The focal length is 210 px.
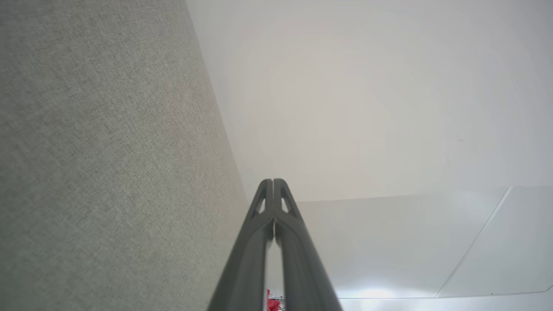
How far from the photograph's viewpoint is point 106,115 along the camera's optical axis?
0.482 feet

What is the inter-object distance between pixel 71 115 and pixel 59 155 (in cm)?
2.6

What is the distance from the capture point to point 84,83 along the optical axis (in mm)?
133

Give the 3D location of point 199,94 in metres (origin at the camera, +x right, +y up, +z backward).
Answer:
(-0.108, 0.074, -0.297)

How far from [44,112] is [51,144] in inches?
0.71

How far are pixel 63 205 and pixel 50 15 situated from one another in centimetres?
11.2

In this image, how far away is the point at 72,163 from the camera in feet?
0.400

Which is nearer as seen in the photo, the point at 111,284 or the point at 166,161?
the point at 111,284

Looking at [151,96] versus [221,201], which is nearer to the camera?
[151,96]

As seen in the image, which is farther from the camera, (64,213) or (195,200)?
(195,200)

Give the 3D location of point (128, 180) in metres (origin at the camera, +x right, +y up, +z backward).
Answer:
(-0.115, -0.026, -0.162)

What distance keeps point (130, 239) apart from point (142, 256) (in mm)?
22

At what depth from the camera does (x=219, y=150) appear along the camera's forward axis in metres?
0.351

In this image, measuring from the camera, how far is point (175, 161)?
222 mm

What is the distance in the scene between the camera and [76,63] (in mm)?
128

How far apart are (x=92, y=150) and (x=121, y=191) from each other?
1.45 inches

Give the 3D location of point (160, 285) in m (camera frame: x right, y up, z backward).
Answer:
(-0.106, -0.128, -0.188)

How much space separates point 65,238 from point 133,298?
3.16 inches

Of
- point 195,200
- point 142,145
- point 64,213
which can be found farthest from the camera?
point 195,200

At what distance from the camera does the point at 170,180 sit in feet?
0.692

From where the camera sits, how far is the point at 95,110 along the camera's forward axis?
0.139 metres

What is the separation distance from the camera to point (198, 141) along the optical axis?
0.278m

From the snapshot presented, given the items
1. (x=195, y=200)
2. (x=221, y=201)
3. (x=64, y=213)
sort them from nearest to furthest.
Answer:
(x=64, y=213) < (x=195, y=200) < (x=221, y=201)
